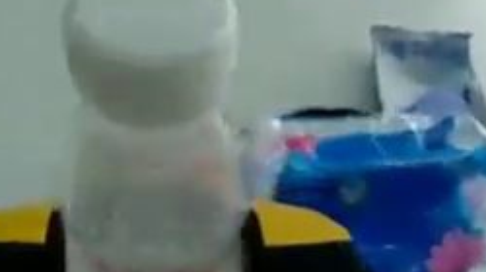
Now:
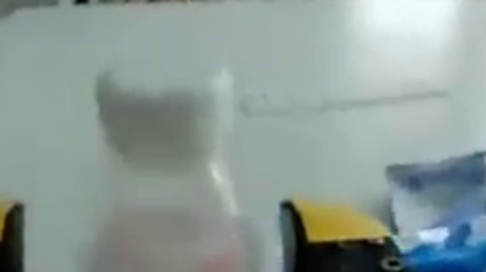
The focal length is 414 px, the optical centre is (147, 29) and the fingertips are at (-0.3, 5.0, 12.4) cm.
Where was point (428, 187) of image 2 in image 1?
[412, 58]
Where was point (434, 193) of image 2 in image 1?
[417, 66]
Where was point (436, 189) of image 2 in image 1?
[419, 62]
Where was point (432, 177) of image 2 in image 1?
[416, 48]
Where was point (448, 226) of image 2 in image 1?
[430, 114]
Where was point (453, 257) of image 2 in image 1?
[431, 159]
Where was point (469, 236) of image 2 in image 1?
[449, 132]
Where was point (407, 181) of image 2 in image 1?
[391, 47]
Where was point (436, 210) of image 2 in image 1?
[419, 85]
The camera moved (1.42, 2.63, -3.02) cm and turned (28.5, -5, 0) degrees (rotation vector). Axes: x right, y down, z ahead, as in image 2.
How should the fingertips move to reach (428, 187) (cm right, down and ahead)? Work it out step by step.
Match in image 1: (412, 58)
Lens distortion: too large to triangulate
Estimated depth ≈ 24.9 cm
Right of the camera ≈ 21.8 cm
Down from the camera ≈ 12.2 cm
Offset = (right, down, depth) − fingertips = (21.8, 12.2, 24.9) − (-0.3, 5.0, 12.4) = (22.1, 7.2, 12.5) cm
If I closed now, would that point be between the fingertips? no
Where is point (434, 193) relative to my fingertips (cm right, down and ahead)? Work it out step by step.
Match in image 1: (417, 66)
Lens distortion: too large to triangulate
Estimated depth ≈ 24.3 cm
Right of the camera ≈ 22.1 cm
Down from the camera ≈ 12.6 cm
Offset = (right, down, depth) − fingertips = (22.1, 12.6, 24.3) − (-0.3, 5.0, 12.4) = (22.4, 7.6, 11.9) cm
If I closed now, would that point be between the fingertips? no
